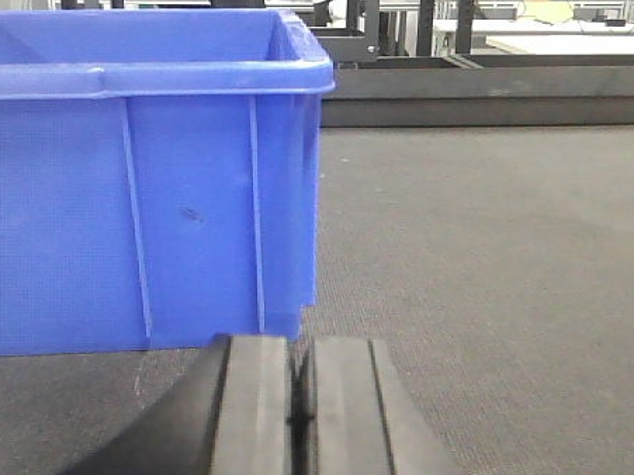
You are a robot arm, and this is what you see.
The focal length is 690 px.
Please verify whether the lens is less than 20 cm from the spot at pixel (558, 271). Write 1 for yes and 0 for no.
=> 0
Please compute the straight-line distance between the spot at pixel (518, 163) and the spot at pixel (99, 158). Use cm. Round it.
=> 59 cm.
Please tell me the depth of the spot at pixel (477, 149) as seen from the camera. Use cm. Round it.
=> 88 cm.
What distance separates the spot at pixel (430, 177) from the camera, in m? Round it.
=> 0.77 m.
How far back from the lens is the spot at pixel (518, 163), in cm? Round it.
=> 83 cm.
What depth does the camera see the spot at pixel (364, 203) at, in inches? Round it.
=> 27 in.
